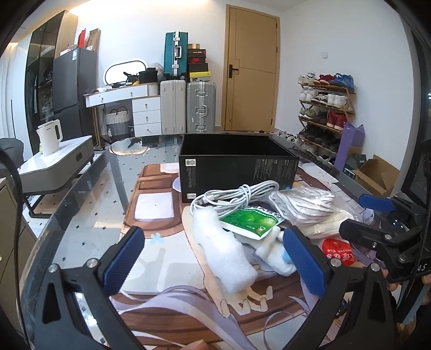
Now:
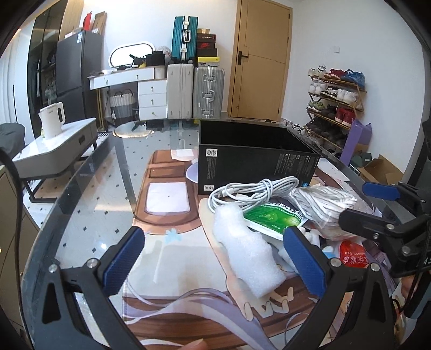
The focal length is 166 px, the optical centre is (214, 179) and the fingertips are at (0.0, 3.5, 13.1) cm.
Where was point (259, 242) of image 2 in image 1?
[233, 242]
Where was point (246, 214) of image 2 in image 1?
[225, 217]
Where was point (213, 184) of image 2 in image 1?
[195, 192]
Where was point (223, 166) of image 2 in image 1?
[203, 175]
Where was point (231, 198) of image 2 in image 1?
[212, 204]
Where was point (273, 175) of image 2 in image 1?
[252, 181]
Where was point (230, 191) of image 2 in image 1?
[211, 198]
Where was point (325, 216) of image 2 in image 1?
[297, 213]
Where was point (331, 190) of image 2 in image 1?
[310, 190]
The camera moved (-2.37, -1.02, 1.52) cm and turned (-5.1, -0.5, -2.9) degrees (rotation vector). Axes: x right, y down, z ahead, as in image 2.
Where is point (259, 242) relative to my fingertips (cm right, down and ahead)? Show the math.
In image 1: (233, 242)
Lens distortion: too large to triangulate
Depth ≈ 12.3 cm
Right of the camera ≈ 3.6 cm
Down from the camera ≈ 5.1 cm
From the fingertips = (right, down, depth) − fingertips = (3.6, 5.1, 12.3) − (0.0, 3.5, 13.1) = (3.6, 1.6, -0.8) cm
Is that point where the fingertips would close? maybe
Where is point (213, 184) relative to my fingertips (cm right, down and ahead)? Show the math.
In image 1: (195, 192)
Lens distortion: small
With the camera's turn undone = (195, 192) rotated by (5.1, 0.5, 2.9) degrees = (196, 176)
Shift in x = 196 − 213 = -17 px
Pixels from centre = 196 − 214 = -18 px
Depth = (focal length × move right − pixels from centre × move ahead) ÷ shift = (166 × (-2.37) − (-18) × 1.52) ÷ (-17) = (-393.42 − (-27.36)) ÷ (-17) = -366.06 ÷ (-17) = 21.5 cm
Right of the camera = (x − centre x) × depth ÷ focal length = (213 − 214) × 21.5 ÷ 166 = -0.1 cm
Down from the camera = (y − centre y) × depth ÷ focal length = (184 − 179) × 21.5 ÷ 166 = 0.6 cm
From the fingertips = (right, down, depth) − fingertips = (-0.1, 0.6, 21.5) − (0.0, 3.5, 13.1) = (-0.1, -2.9, 8.4) cm
Is that point where the fingertips would close? no
